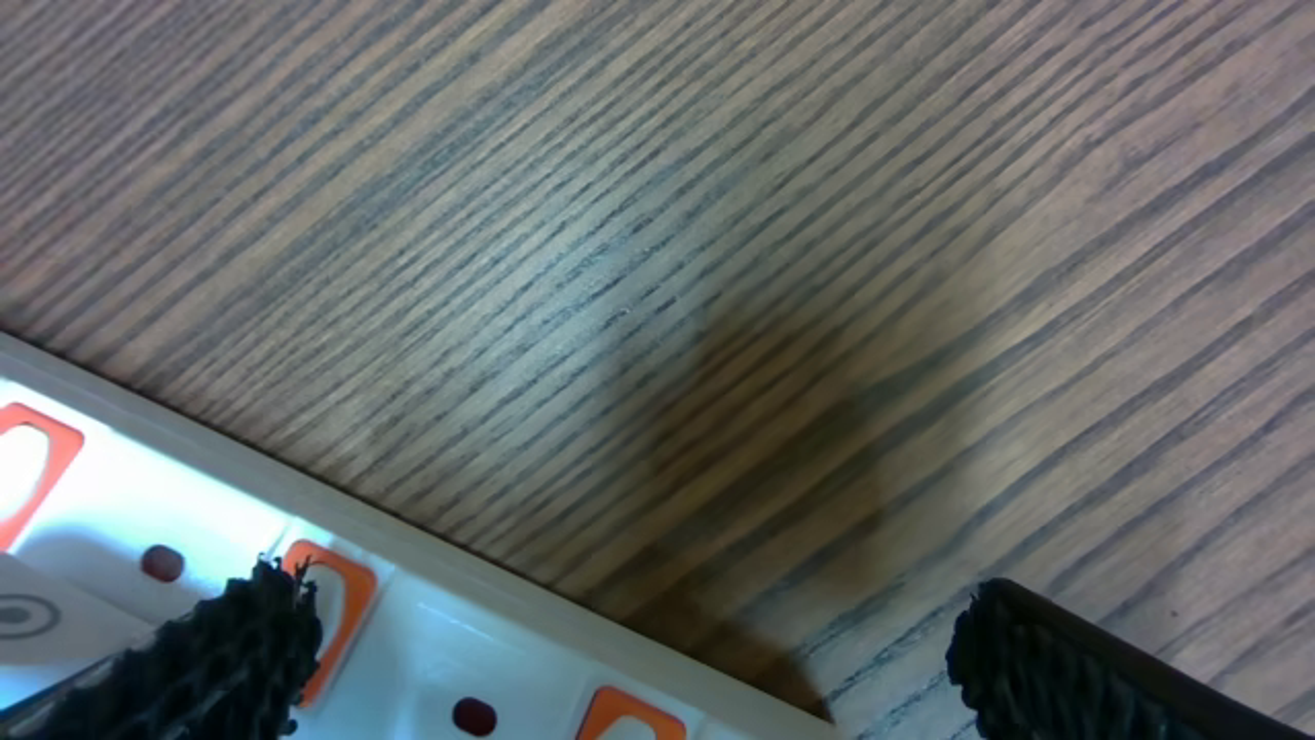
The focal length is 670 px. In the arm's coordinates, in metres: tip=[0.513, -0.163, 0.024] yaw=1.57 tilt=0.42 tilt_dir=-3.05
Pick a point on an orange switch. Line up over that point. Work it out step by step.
Orange switch: pixel (613, 708)
Going straight down, the gripper lands at: (656, 558)
Offset right in the image ≈ -0.006 m
Offset up in the image ≈ -0.017 m
Image right, in the arm's axes = (cos(yaw), sin(yaw)) = (cos(1.57), sin(1.57)) = (0.001, 1.000)
Image up, in the arm's axes = (-sin(yaw), cos(yaw)) = (-1.000, 0.001)
Move = offset right × image right + offset up × image up = -0.006 × (0.001, 1.000) + (-0.017) × (-1.000, 0.001) = (0.017, -0.006) m
Goal = tip + move = (0.513, -0.163) + (0.017, -0.006) = (0.530, -0.169) m
Length of the move = √(0.017² + (-0.006)²) = 0.018 m
Lined up to begin with (within 0.02 m)? 0.018 < 0.02, so yes
